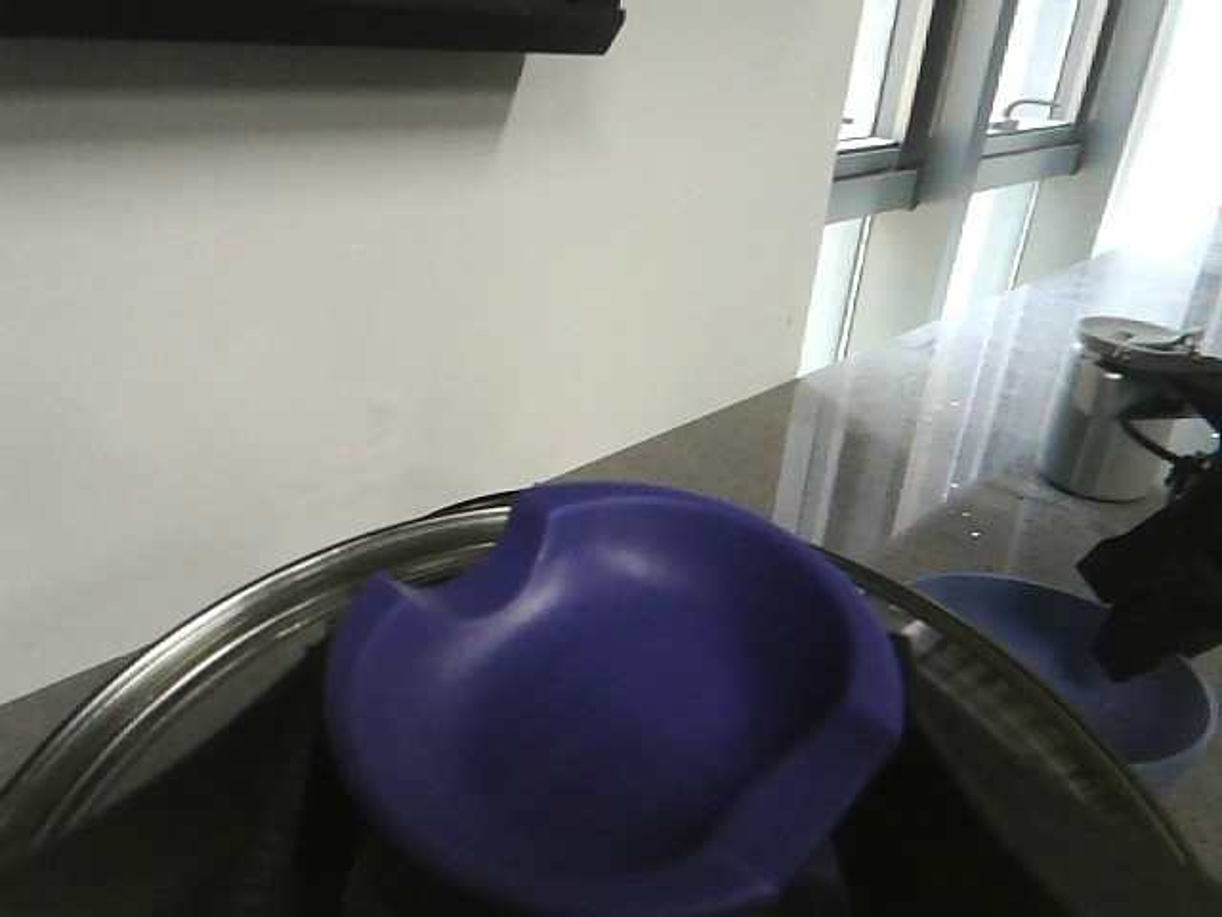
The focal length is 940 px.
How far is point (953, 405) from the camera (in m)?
0.87
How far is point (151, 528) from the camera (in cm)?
46.9
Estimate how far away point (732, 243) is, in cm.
74.3
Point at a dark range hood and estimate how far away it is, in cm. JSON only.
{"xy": [562, 27], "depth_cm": 46.4}
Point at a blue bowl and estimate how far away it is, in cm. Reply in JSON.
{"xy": [631, 717], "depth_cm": 10.5}
